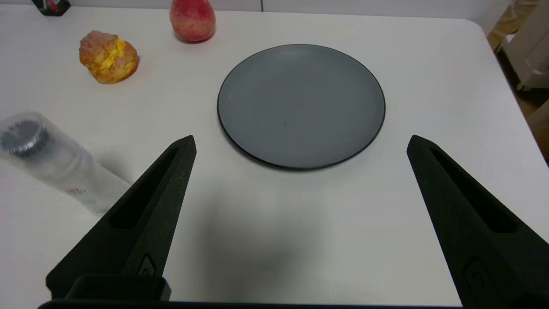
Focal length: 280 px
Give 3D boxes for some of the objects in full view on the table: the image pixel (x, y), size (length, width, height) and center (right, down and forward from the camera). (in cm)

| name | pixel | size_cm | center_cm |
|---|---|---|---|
| gray round plate | [298, 106] | [21.9, 21.3, 2.3] | [3.5, -7.1, 39.1] |

